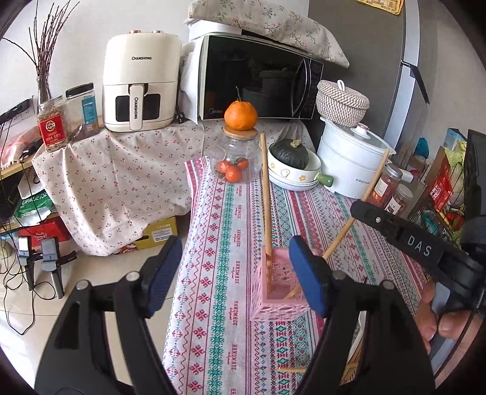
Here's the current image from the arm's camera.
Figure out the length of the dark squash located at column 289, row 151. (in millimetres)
102 mm.
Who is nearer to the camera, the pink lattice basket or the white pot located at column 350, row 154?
The pink lattice basket.
